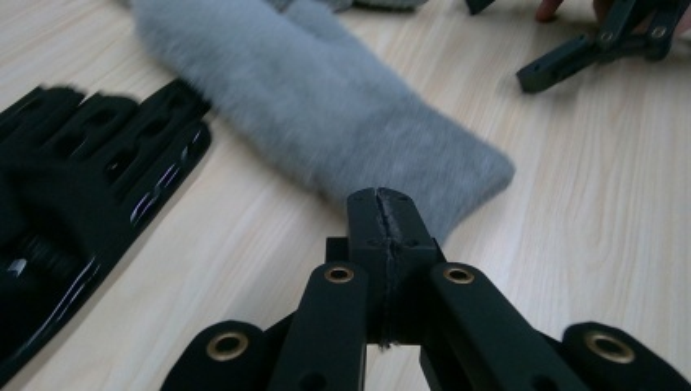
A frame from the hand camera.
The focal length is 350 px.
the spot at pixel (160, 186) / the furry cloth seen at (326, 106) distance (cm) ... 8.6
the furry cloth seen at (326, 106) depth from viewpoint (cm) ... 17.2
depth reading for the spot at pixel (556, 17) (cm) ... 29.0
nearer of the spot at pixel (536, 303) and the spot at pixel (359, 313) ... spot at pixel (359, 313)
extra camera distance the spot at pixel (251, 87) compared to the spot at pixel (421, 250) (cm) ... 9.7
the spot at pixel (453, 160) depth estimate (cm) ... 16.3
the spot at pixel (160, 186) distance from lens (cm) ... 16.1
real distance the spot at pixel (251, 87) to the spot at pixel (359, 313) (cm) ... 14.5
